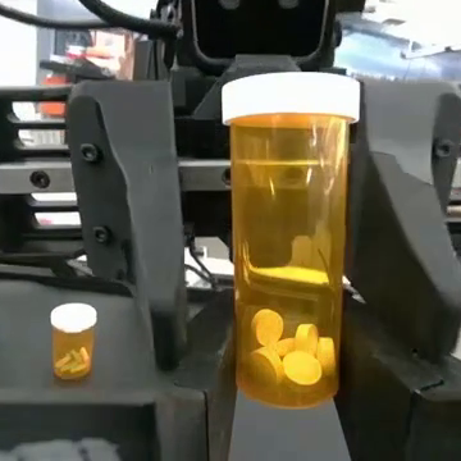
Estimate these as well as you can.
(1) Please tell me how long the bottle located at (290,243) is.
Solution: Roughly 6.4 cm.
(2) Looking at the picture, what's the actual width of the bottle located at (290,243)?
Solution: Maybe 2.3 cm.
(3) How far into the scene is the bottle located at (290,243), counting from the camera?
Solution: Maybe 8.1 cm.
